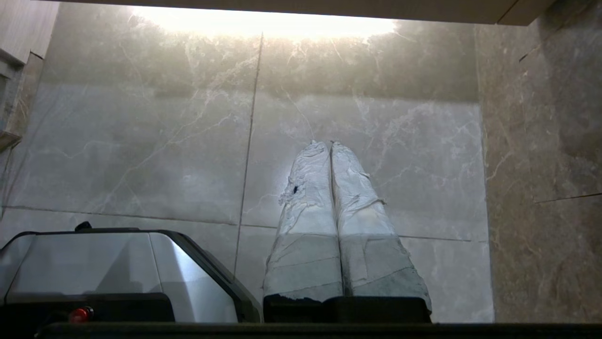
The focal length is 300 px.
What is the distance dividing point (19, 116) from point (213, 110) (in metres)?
0.44

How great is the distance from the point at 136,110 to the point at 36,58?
27.8cm

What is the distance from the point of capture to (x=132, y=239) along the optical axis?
46.9 cm

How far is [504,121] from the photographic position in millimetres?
642

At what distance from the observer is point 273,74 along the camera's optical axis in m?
0.73

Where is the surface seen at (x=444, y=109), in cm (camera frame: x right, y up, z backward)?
(33.9, 14.5, -72.6)

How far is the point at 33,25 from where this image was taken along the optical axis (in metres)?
0.70

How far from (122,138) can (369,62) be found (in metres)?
0.61

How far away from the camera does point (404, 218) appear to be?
0.67m

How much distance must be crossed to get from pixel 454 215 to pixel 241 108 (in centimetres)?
53.8

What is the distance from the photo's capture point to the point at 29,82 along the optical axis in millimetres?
710

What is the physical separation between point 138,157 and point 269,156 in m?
0.30

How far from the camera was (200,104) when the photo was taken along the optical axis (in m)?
0.71

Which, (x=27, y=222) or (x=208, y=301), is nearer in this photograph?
(x=208, y=301)

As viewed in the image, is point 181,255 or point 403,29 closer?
point 181,255

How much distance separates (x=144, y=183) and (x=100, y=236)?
0.23 meters

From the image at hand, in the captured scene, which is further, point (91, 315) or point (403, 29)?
point (403, 29)

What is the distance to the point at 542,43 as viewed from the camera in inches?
21.90

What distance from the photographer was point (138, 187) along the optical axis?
0.67 meters

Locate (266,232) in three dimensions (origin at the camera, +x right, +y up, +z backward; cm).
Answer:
(-7.8, -13.4, -65.8)

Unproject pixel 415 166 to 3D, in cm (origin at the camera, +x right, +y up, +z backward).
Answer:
(26.0, 0.9, -69.8)
